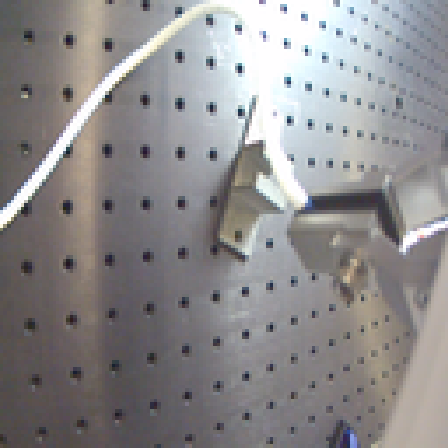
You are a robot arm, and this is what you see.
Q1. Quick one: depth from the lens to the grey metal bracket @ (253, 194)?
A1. 237 mm.

